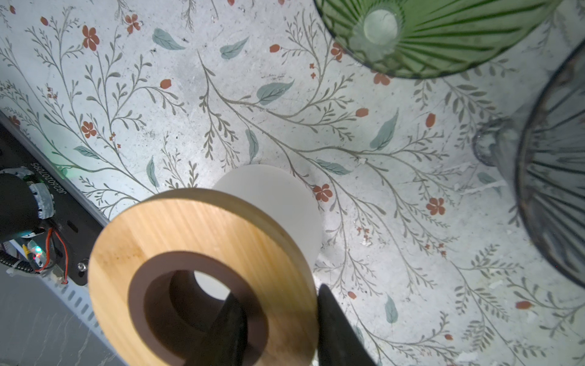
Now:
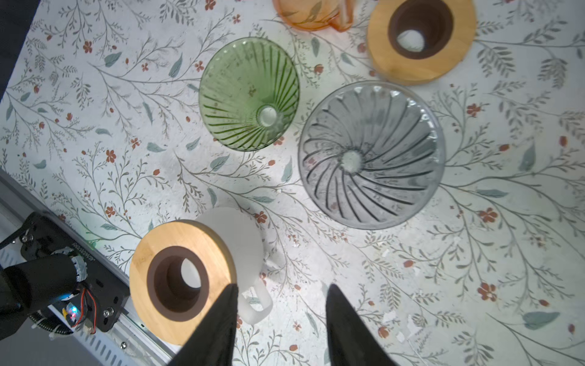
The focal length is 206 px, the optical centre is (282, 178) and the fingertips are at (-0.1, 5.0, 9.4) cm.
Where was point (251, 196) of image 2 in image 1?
[315, 159]
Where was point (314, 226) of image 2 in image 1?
[402, 225]
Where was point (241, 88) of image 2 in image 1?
out of view
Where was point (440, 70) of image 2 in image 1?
out of view
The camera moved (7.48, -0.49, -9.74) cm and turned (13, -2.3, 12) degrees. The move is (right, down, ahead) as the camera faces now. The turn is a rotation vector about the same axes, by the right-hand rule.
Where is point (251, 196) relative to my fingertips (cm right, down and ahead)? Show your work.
In image 1: (315, 159)
Lens distortion: small
Corrected for the turn = (315, 159) rotated by (-13, 2.3, -12) degrees = (324, 198)
Parallax in x = 324 - 251 = 73 px
Pixels from centre = 324 - 282 = 42 px
Depth = (focal length * move right - pixels from centre * move ahead) / parallax = (206 * 7.48 - 42 * (-9.74)) / 73 = (1540.88 - (-409.08)) / 73 = 1949.96 / 73 = 26.7 cm
Right of the camera = (x - centre x) * depth / focal length = (251 - 282) * 26.7 / 206 = -4.0 cm
Down from the camera = (y - centre y) * depth / focal length = (196 - 178) * 26.7 / 206 = 2.3 cm
Offset = (right, down, depth) - fingertips = (-4.0, 2.3, 26.7) - (-0.1, 5.0, 9.4) = (-3.9, -2.7, 17.3) cm
Between the fingers? no
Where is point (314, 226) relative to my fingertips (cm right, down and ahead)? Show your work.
In image 1: (402, 225)
Lens distortion: small
Corrected for the turn = (402, 225) rotated by (-13, 2.3, -12) degrees = (435, 249)
Parallax in x = 435 - 314 = 121 px
Pixels from centre = 435 - 282 = 153 px
Depth = (focal length * move right - pixels from centre * move ahead) / parallax = (206 * 7.48 - 153 * (-9.74)) / 121 = (1540.88 - (-1490.22)) / 121 = 3031.1 / 121 = 25.1 cm
Right of the camera: about 3.9 cm
Down from the camera: about 5.5 cm
Offset = (right, down, depth) - fingertips = (3.9, 5.5, 25.1) - (-0.1, 5.0, 9.4) = (4.0, 0.5, 15.7) cm
Between the fingers? no
